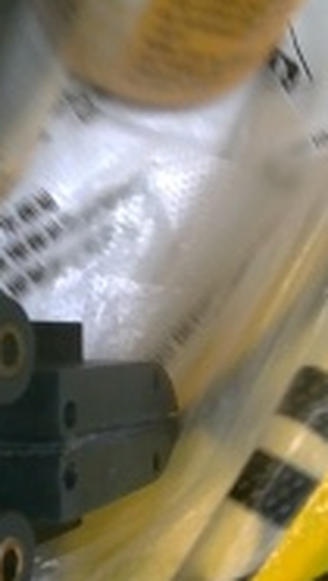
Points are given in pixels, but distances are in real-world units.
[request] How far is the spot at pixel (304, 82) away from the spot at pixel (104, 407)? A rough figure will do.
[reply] 4 inches
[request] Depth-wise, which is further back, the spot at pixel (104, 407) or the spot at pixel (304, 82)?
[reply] the spot at pixel (304, 82)
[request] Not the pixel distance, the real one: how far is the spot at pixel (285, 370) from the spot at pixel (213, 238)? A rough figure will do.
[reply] 2 inches
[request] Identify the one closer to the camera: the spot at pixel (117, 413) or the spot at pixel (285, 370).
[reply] the spot at pixel (117, 413)
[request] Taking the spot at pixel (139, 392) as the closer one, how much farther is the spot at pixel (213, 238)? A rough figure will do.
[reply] 2 inches
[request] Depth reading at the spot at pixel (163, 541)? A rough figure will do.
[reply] 5 inches
